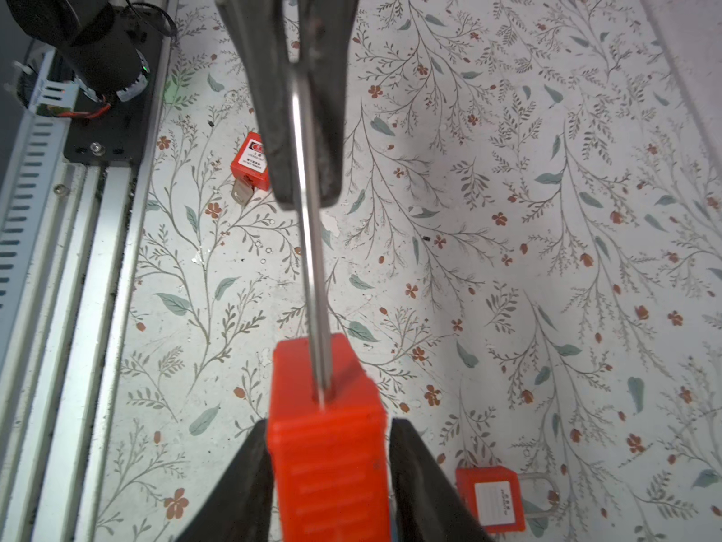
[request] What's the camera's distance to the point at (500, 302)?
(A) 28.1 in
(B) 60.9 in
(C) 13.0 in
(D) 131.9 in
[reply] C
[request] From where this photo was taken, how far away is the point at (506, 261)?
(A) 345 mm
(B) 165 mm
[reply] A
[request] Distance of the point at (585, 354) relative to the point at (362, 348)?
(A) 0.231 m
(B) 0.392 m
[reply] A
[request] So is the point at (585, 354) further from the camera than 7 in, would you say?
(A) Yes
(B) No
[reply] A
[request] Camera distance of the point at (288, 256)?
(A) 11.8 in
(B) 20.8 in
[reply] A
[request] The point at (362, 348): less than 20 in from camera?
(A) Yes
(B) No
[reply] A
